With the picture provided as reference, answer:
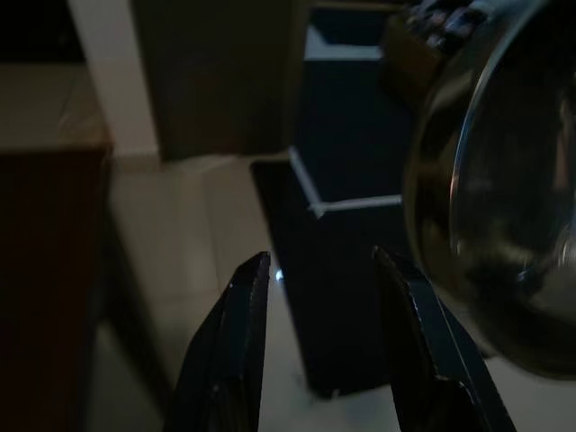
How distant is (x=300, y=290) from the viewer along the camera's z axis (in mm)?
927

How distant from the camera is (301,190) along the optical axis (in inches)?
45.52

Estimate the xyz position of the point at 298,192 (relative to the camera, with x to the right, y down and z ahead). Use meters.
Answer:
(0.018, -0.070, 1.148)

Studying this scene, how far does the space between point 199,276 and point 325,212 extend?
1.353 ft

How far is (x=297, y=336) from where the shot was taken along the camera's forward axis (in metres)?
0.859

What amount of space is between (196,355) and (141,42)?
1.019 meters

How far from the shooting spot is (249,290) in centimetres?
8.5

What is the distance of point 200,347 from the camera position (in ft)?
0.234

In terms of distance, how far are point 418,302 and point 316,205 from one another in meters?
1.044

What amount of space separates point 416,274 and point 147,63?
40.51 inches

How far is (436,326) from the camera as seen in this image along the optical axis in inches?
2.86

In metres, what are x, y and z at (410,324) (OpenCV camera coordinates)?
(0.024, 0.022, 0.075)

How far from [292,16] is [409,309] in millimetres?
1039

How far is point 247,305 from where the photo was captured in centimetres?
7.9

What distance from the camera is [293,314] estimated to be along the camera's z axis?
88.7 cm

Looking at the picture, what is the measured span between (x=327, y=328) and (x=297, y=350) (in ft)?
0.294

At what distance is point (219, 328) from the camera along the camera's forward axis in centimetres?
7.4

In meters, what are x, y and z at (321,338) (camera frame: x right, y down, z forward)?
(0.068, 0.290, 0.862)
